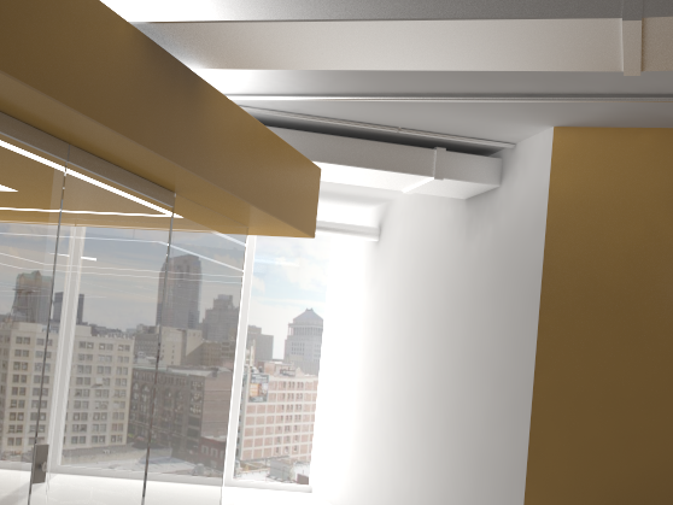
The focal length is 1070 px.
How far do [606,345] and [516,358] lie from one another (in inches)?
35.8

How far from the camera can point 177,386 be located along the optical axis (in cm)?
876

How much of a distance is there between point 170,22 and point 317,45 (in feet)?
3.10

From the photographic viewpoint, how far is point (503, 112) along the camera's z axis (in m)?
10.0

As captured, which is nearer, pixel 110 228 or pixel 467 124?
pixel 110 228

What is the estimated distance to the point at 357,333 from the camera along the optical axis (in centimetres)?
1608

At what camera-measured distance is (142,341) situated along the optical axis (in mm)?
8103

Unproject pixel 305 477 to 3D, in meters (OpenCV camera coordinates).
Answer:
(-0.51, 3.75, 17.65)

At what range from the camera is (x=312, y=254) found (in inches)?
710

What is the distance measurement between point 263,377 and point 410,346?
460 cm

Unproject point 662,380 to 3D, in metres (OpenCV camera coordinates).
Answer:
(2.91, 1.15, 9.83)

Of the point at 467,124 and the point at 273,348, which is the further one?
the point at 273,348

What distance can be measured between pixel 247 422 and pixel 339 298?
2554mm

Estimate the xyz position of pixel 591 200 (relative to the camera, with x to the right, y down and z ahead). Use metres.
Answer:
(2.36, -0.48, 10.21)

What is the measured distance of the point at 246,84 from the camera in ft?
32.0

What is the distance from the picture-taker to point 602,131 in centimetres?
1028

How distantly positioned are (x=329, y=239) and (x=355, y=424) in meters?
3.74

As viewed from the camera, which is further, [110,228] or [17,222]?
[110,228]

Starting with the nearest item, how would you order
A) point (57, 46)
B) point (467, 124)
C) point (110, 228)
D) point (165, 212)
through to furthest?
1. point (57, 46)
2. point (110, 228)
3. point (165, 212)
4. point (467, 124)

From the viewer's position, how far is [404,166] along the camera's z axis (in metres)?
11.2

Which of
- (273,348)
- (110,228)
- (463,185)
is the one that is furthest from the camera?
(273,348)

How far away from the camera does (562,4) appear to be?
19.9 feet

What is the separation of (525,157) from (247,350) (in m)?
7.87
